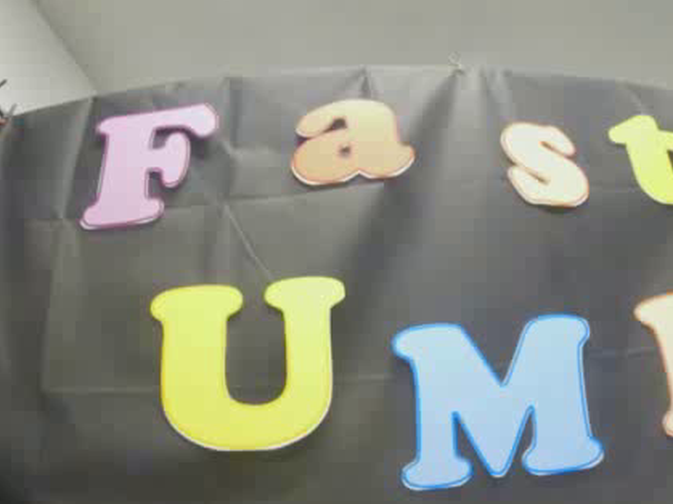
Estimate how far from the lens the surface at (304, 390) is. Round it.
Roughly 84 centimeters.
The surface at (665, 292) — depth? Round it.
Roughly 93 centimeters.
Judging from the image, how far is the surface at (384, 257) from the surface at (665, 292)? Round it.
Roughly 61 centimeters.
depth from camera for the surface at (71, 276)
Round it.
Roughly 97 centimeters.
Quick one: depth of the surface at (384, 257)? Round it.
Roughly 99 centimeters.
From the camera's point of view, how much farther is the surface at (325, 108) than the surface at (561, 366)? Round it.
Roughly 36 centimeters.
Let me know the depth of the surface at (235, 31). Round it.
Roughly 241 centimeters.
Report the point-to-point distance between the surface at (71, 276) and the surface at (304, 390). Round it.
Roughly 56 centimeters.
